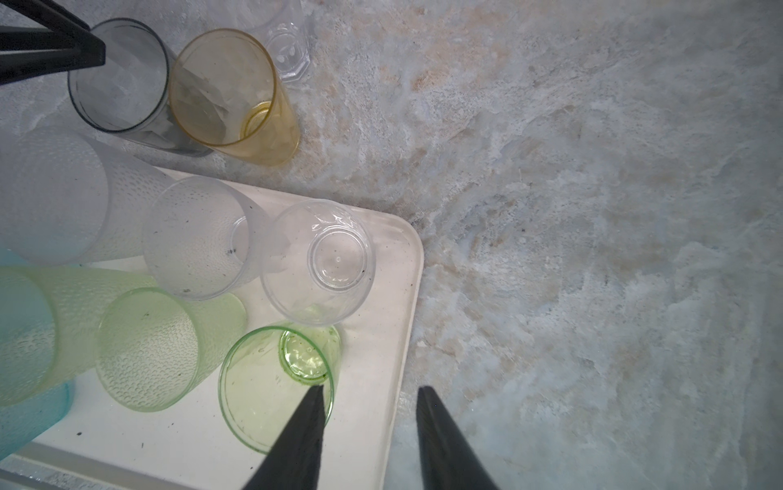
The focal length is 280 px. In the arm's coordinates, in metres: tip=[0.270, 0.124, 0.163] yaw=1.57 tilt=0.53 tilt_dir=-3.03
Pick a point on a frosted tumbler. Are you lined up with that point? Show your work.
Frosted tumbler: pixel (167, 339)
Where the gripper would land: (380, 316)
Gap right in the picture ~ -0.132 m
Gap up in the picture ~ 0.000 m
Picture right, in the arm's axes = (cos(yaw), sin(yaw)) = (cos(1.57), sin(1.57)) = (0.001, 1.000)
Picture up, in the arm's axes = (-sin(yaw), cos(yaw)) = (-1.000, 0.001)
Move = gap right * picture right + gap up * picture up = -0.132 * (0.001, 1.000) + 0.000 * (-1.000, 0.001) = (0.000, -0.132) m
Goal = tip + move = (0.270, 0.124) + (0.000, -0.132) = (0.270, -0.008) m
Distance to move = sqrt(0.000**2 + (-0.132)**2) = 0.132 m
Lined up (within 0.02 m)? 0.132 >= 0.02, so no
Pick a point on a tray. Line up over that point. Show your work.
Tray: pixel (175, 448)
Where the gripper would land: (380, 316)
Gap right in the picture ~ -0.190 m
Gap up in the picture ~ -0.115 m
Picture right, in the arm's axes = (cos(yaw), sin(yaw)) = (cos(1.57), sin(1.57)) = (0.001, 1.000)
Picture up, in the arm's axes = (-sin(yaw), cos(yaw)) = (-1.000, 0.001)
Move = gap right * picture right + gap up * picture up = -0.190 * (0.001, 1.000) + (-0.115) * (-1.000, 0.001) = (0.115, -0.190) m
Goal = tip + move = (0.270, 0.124) + (0.115, -0.190) = (0.385, -0.066) m
Distance to move = sqrt(0.115**2 + (-0.190)**2) = 0.222 m
Lined up to begin with (within 0.02 m)? 0.222 >= 0.02, so no
